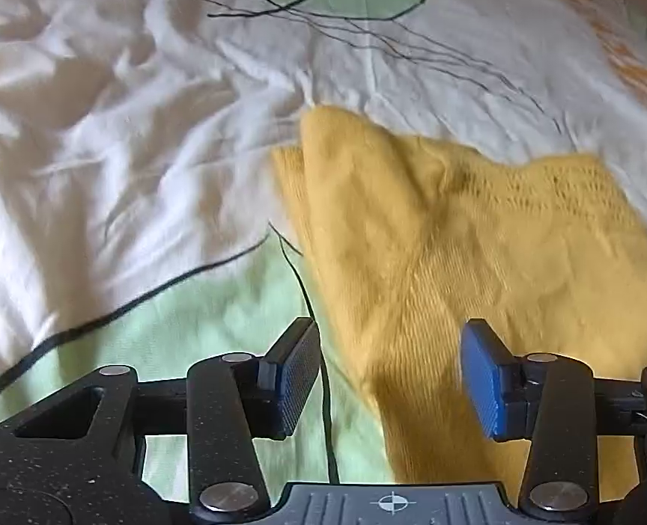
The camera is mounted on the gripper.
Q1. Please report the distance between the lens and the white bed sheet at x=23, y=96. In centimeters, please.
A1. 23.1 centimeters.

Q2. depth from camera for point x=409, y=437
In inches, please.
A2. 7.3 inches.

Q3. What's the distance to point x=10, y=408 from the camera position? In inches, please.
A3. 6.3 inches.

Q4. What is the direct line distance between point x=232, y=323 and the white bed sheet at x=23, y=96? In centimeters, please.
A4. 14.8 centimeters.

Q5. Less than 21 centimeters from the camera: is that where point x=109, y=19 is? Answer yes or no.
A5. No.

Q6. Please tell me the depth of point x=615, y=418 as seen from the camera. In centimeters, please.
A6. 8.8 centimeters.

